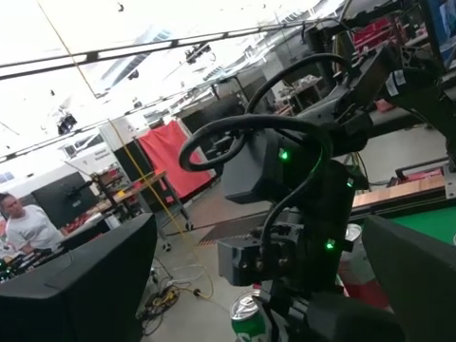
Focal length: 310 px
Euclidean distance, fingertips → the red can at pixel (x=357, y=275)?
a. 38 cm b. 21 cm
a
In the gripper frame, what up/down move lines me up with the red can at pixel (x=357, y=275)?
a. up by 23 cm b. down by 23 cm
b
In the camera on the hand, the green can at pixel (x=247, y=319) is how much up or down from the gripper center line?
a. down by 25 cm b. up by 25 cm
a
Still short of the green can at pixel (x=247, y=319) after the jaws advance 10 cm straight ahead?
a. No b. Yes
b
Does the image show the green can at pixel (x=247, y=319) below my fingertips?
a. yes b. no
a
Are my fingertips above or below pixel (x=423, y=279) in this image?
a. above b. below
a
